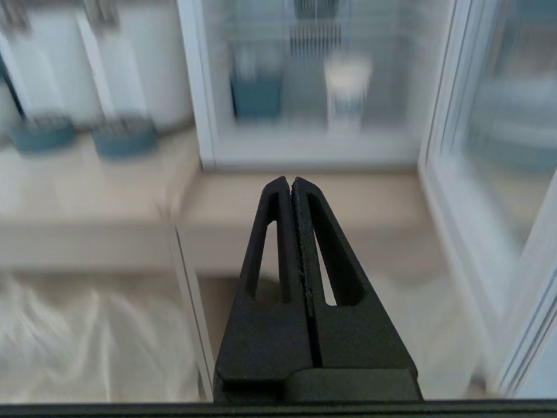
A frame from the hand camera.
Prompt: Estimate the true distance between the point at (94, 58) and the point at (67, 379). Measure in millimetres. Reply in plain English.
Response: Estimated: 687 mm.

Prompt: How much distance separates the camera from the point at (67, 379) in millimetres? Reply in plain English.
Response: It's 818 mm away.

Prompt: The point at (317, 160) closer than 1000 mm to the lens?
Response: Yes

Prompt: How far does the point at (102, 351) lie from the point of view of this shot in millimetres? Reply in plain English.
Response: It's roughly 793 mm from the lens.

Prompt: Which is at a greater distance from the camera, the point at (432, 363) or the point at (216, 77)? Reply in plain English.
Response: It's the point at (432, 363).

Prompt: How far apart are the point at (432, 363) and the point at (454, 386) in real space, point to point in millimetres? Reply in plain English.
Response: It's about 83 mm.

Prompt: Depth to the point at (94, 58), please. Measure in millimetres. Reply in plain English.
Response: Roughly 718 mm.

